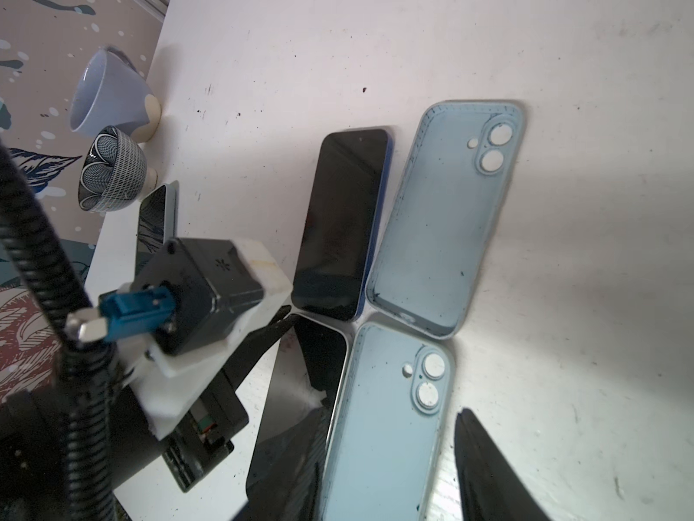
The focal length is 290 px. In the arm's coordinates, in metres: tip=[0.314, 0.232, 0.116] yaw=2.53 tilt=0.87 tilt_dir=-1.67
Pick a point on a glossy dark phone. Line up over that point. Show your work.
Glossy dark phone: pixel (352, 165)
Going straight down, the gripper lands at: (470, 382)
Offset right in the picture ≈ -0.086 m
Offset up in the picture ≈ 0.159 m
Picture right, in the arm's axes = (cos(yaw), sin(yaw)) = (cos(2.53), sin(2.53)) = (-0.819, 0.574)
Picture up, in the arm's axes = (-sin(yaw), cos(yaw)) = (-0.574, -0.819)
Move = offset right × picture right + offset up × picture up = -0.086 × (-0.819, 0.574) + 0.159 × (-0.574, -0.819) = (-0.021, -0.180) m
Goal = tip + move = (0.314, 0.232) + (-0.021, -0.180) = (0.293, 0.052) m
Length of the move = √((-0.021)² + (-0.180)²) = 0.181 m
Lined up before moving (within 0.02 m)? 0.181 ≥ 0.02, so no
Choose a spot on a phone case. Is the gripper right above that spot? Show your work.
Phone case: pixel (453, 185)
Going straight down, the gripper lands at: (470, 382)
Offset right in the picture ≈ -0.002 m
Offset up in the picture ≈ 0.123 m
Picture right, in the arm's axes = (cos(yaw), sin(yaw)) = (cos(2.53), sin(2.53)) = (-0.819, 0.574)
Picture up, in the arm's axes = (-sin(yaw), cos(yaw)) = (-0.574, -0.819)
Move = offset right × picture right + offset up × picture up = -0.002 × (-0.819, 0.574) + 0.123 × (-0.574, -0.819) = (-0.069, -0.102) m
Goal = tip + move = (0.314, 0.232) + (-0.069, -0.102) = (0.245, 0.130) m
Length of the move = √((-0.069)² + (-0.102)²) = 0.123 m
Lined up (within 0.02 m)? 0.123 ≥ 0.02, so no
